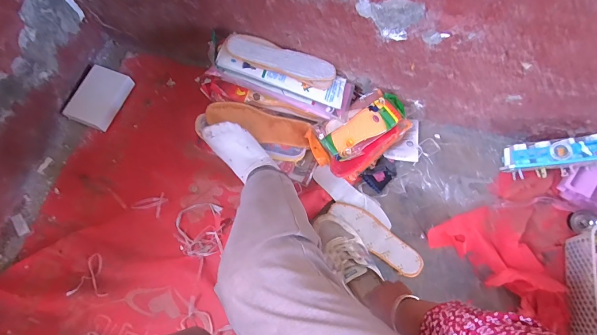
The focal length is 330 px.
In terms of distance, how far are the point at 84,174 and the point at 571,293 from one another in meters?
1.12

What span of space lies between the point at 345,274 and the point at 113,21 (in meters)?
0.83

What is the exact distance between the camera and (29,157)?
2.527 feet

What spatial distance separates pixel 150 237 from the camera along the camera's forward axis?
0.73m

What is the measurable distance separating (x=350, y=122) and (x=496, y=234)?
416mm

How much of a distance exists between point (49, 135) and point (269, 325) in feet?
2.60

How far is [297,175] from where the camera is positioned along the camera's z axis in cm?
78.5

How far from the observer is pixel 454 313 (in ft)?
1.35

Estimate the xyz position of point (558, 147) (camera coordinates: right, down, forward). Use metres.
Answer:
(0.546, -0.041, 0.686)

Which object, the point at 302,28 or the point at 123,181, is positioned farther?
the point at 123,181

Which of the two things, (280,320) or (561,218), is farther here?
(561,218)

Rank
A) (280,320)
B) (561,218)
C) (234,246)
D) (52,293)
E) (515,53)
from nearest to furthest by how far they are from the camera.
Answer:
(280,320)
(234,246)
(515,53)
(52,293)
(561,218)

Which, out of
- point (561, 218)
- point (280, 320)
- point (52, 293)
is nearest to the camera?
point (280, 320)

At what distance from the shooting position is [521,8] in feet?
1.67

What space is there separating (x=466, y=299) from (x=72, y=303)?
0.84 metres

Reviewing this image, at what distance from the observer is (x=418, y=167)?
0.78m

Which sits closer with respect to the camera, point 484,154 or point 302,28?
point 302,28

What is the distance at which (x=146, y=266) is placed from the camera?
2.352ft

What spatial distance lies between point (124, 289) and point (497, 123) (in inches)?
36.44

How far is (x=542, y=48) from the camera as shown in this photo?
0.56m

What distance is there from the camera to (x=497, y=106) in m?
0.72

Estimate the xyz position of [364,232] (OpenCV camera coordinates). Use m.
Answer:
(0.148, 0.146, 0.738)

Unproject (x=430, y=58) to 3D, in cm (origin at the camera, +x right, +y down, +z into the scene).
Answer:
(26.2, -21.6, 65.4)
